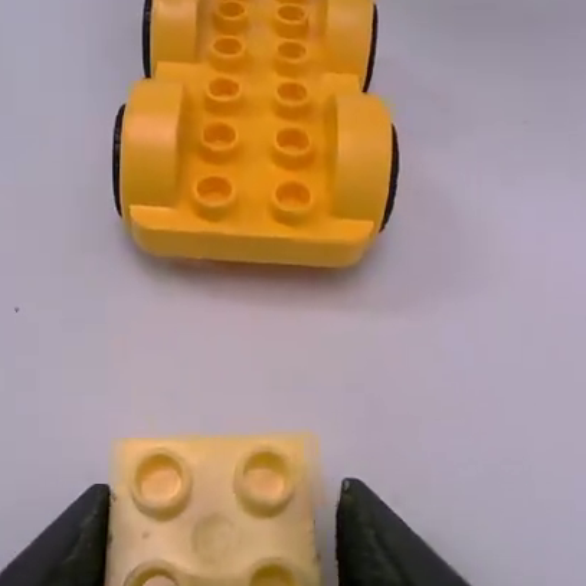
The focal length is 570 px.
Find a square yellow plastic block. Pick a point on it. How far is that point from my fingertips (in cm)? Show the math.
Where the fingertips would meet: at (229, 513), depth ≈ 9.5 cm
Square yellow plastic block: at (212, 550), depth ≈ 8.4 cm
Forward = object depth − fingertip depth = 8.4 − 9.5 = -1.1 cm
Right of the fingertips ≈ -0.3 cm
Down from the fingertips ≈ 0.2 cm
Total distance = √(forward² + right² + down²) = √((-1.1)² + (-0.3)² + 0.2²) = 1.2 cm
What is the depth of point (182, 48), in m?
0.14
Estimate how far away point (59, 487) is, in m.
0.11
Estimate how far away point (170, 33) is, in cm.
14.1
